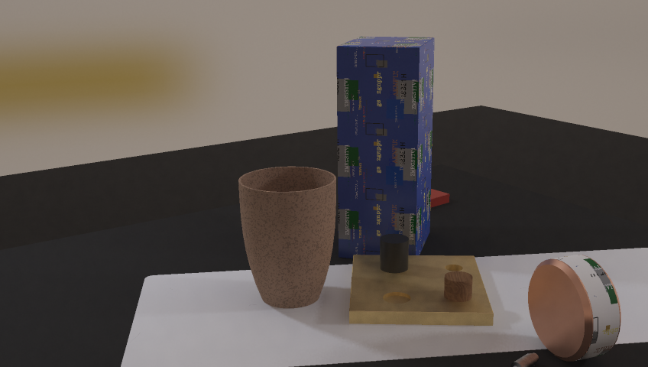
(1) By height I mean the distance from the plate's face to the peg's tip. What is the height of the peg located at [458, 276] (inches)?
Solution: Approximately 0.8 in
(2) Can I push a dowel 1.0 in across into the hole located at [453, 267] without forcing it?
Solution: No
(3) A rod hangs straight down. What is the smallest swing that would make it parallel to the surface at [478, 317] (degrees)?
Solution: Approximately 0 deg
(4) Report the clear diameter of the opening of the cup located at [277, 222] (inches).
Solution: Approximately 3.6 in
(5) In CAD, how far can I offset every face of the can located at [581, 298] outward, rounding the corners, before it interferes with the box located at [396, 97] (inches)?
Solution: Approximately 7.5 in
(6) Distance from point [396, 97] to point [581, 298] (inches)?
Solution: Approximately 11.9 in
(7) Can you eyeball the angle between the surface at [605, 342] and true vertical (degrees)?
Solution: Approximately 20 deg
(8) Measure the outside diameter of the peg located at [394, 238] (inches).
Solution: Approximately 1.2 in
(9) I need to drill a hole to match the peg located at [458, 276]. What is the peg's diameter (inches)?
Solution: Approximately 1.0 in
